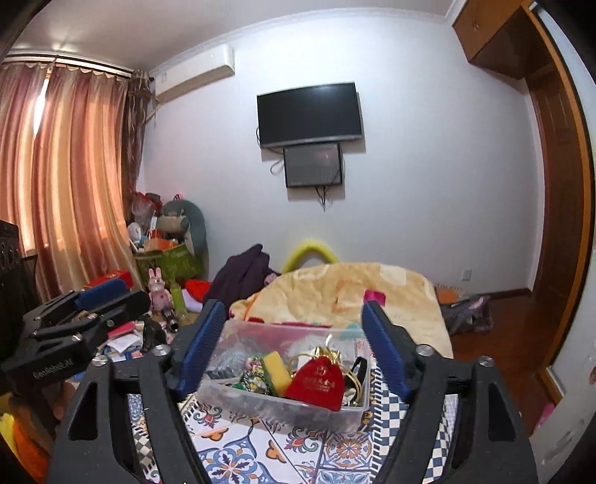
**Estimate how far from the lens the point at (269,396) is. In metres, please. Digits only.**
0.24

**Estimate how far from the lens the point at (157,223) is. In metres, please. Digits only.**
1.73

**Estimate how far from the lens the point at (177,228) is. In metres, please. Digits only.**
1.72

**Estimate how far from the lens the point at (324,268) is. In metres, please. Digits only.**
0.96

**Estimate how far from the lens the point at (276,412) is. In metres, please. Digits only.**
0.24

